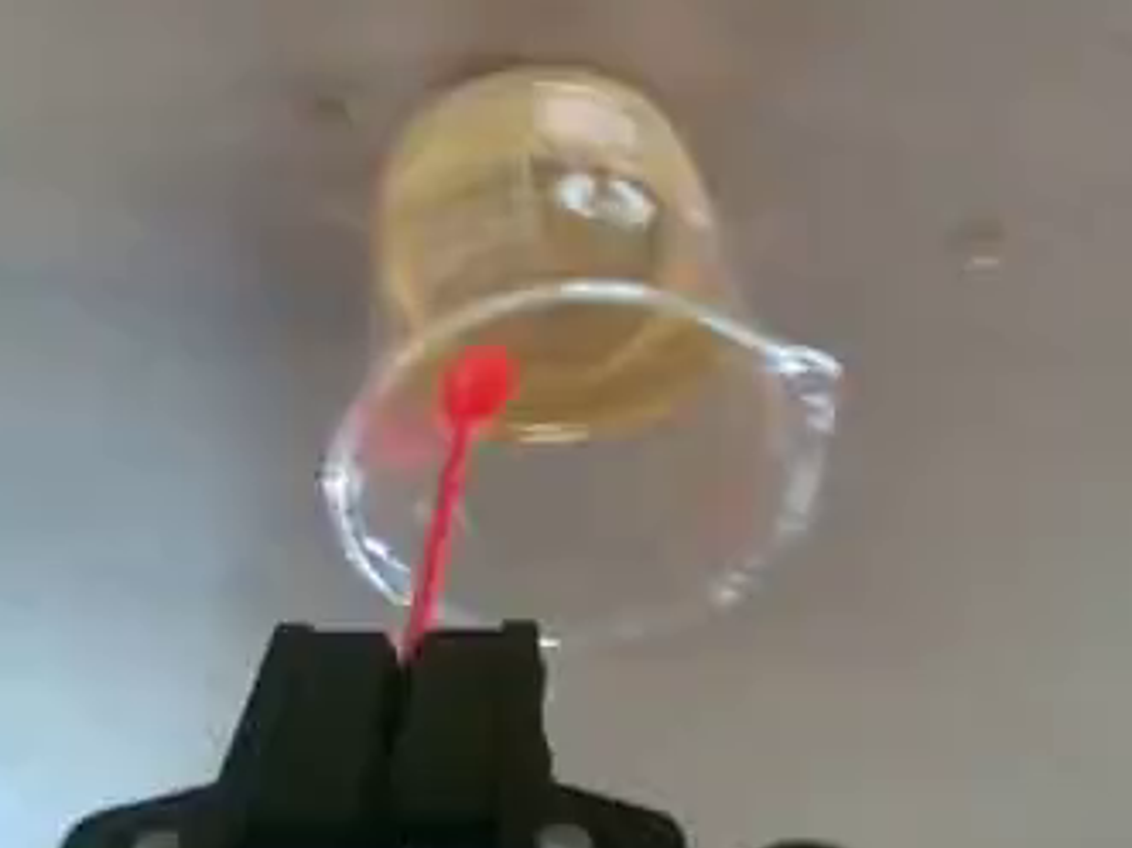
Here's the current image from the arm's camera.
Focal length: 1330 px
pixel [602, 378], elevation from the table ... 33 mm.
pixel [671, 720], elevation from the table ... 0 mm.
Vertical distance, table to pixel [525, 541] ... 66 mm.
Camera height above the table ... 255 mm.
